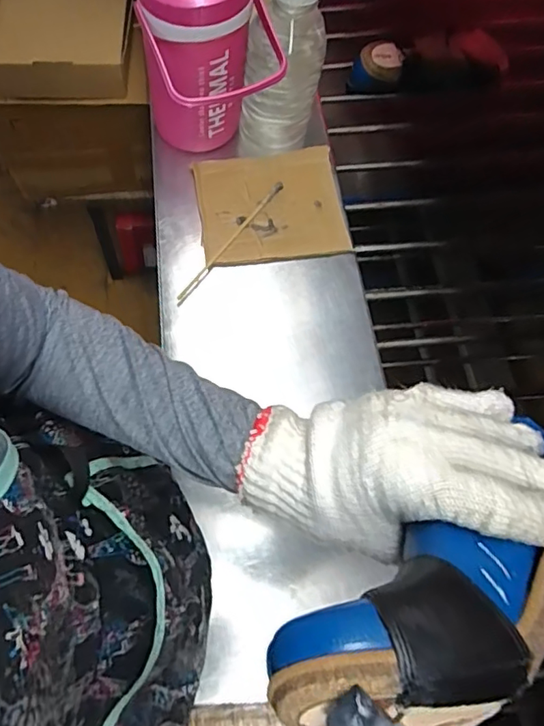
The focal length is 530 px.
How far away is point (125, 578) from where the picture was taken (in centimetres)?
36.9

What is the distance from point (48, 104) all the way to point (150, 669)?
2.551 ft

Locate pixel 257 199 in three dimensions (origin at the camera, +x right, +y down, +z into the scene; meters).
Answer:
(-0.019, -0.208, 0.647)

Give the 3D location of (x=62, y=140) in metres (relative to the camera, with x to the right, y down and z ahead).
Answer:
(-0.377, -0.400, 0.859)

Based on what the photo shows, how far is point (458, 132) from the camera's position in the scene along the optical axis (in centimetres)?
78.7

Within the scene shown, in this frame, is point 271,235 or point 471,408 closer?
point 471,408

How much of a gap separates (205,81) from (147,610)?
49.6 centimetres

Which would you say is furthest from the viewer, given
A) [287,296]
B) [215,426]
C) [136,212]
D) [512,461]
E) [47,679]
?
[136,212]

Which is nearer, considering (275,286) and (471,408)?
(471,408)

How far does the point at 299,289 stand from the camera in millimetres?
630

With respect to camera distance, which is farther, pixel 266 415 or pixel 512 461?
pixel 266 415

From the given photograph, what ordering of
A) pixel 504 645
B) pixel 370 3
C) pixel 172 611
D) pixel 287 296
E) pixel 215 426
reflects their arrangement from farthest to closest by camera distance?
pixel 370 3 → pixel 287 296 → pixel 172 611 → pixel 215 426 → pixel 504 645

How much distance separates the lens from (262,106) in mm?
667

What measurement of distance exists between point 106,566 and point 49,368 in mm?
132

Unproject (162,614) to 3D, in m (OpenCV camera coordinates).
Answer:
(-0.071, 0.148, 0.357)

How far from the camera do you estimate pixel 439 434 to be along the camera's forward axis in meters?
0.296

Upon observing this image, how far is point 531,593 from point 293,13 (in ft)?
1.698

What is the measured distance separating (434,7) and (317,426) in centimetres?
92.3

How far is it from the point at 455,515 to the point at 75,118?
0.821 metres

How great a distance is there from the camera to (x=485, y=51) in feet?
2.532

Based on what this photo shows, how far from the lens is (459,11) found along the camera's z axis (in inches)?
35.40

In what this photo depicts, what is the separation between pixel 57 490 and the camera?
0.322 m

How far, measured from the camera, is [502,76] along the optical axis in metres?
0.794
